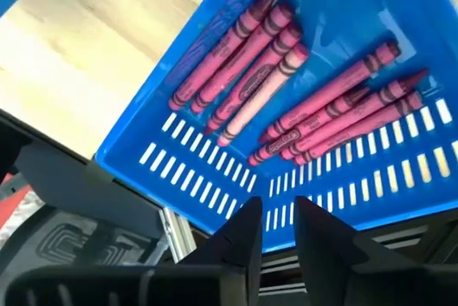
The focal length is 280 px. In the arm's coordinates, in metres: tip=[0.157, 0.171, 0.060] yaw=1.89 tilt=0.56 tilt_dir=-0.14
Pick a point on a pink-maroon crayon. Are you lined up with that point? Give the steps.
Pink-maroon crayon: at (409, 103)
Where the gripper would land: (304, 107)
Error right in the picture ~ 0.048 m
Error up in the picture ~ 0.012 m
Picture right, in the arm's axes = (cos(yaw), sin(yaw)) = (cos(1.89), sin(1.89)) = (-0.314, 0.949)
Picture up, in the arm's axes = (-sin(yaw), cos(yaw)) = (-0.949, -0.314)
Move = error right * picture right + error up * picture up = 0.048 * (-0.314, 0.949) + 0.012 * (-0.949, -0.314) = (-0.026, 0.042) m
New position = tip + move = (0.157, 0.171) + (-0.026, 0.042) = (0.131, 0.213) m
Distance to move = sqrt((-0.026)**2 + 0.042**2) = 0.049 m
Lined up (within 0.02 m)? 0.049 >= 0.02, so no
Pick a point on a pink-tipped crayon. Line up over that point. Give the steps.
Pink-tipped crayon: at (294, 59)
Where the gripper would land: (304, 107)
Error right in the picture ~ -0.008 m
Error up in the picture ~ 0.027 m
Picture right, in the arm's axes = (cos(yaw), sin(yaw)) = (cos(1.89), sin(1.89)) = (-0.314, 0.949)
Picture up, in the arm's axes = (-sin(yaw), cos(yaw)) = (-0.949, -0.314)
Move = error right * picture right + error up * picture up = -0.008 * (-0.314, 0.949) + 0.027 * (-0.949, -0.314) = (-0.023, -0.016) m
New position = tip + move = (0.157, 0.171) + (-0.023, -0.016) = (0.134, 0.155) m
Distance to move = sqrt((-0.023)**2 + (-0.016)**2) = 0.028 m
Already lined up (within 0.02 m)? 0.028 >= 0.02, so no
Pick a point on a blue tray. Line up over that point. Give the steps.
Blue tray: at (444, 159)
Where the gripper would land: (304, 107)
Error right in the picture ~ 0.061 m
Error up in the picture ~ 0.007 m, ignoring height (the point only appears below the landing spot because of the viewpoint)
Picture right, in the arm's axes = (cos(yaw), sin(yaw)) = (cos(1.89), sin(1.89)) = (-0.314, 0.949)
Picture up, in the arm's axes = (-sin(yaw), cos(yaw)) = (-0.949, -0.314)
Move = error right * picture right + error up * picture up = 0.061 * (-0.314, 0.949) + 0.007 * (-0.949, -0.314) = (-0.026, 0.056) m
New position = tip + move = (0.157, 0.171) + (-0.026, 0.056) = (0.131, 0.227) m
Distance to move = sqrt((-0.026)**2 + 0.056**2) = 0.062 m
Already lined up (within 0.02 m)? 0.062 >= 0.02, so no
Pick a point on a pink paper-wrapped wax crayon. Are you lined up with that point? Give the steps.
Pink paper-wrapped wax crayon: at (287, 39)
Where the gripper would land: (304, 107)
Error right in the picture ~ -0.013 m
Error up in the picture ~ 0.035 m
Picture right, in the arm's axes = (cos(yaw), sin(yaw)) = (cos(1.89), sin(1.89)) = (-0.314, 0.949)
Picture up, in the arm's axes = (-sin(yaw), cos(yaw)) = (-0.949, -0.314)
Move = error right * picture right + error up * picture up = -0.013 * (-0.314, 0.949) + 0.035 * (-0.949, -0.314) = (-0.029, -0.023) m
New position = tip + move = (0.157, 0.171) + (-0.029, -0.023) = (0.128, 0.148) m
Distance to move = sqrt((-0.029)**2 + (-0.023)**2) = 0.037 m
Lined up (within 0.02 m)? 0.037 >= 0.02, so no
